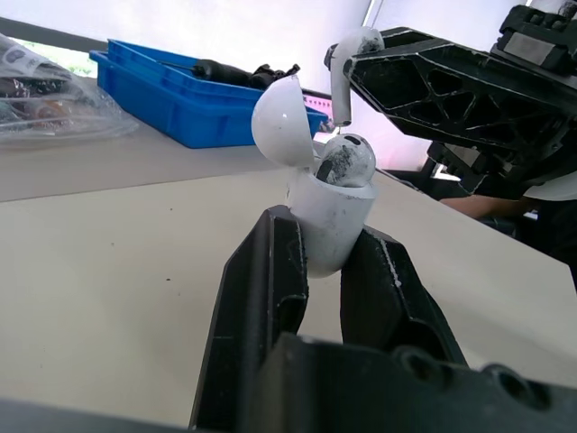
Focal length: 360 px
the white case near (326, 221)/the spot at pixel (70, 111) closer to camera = the white case near (326, 221)
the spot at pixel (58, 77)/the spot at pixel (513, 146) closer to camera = the spot at pixel (513, 146)
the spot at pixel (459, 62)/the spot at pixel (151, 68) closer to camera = the spot at pixel (459, 62)
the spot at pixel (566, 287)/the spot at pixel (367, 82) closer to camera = the spot at pixel (367, 82)
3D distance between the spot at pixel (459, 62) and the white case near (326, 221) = 2 inches
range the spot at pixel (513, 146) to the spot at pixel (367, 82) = 2 inches
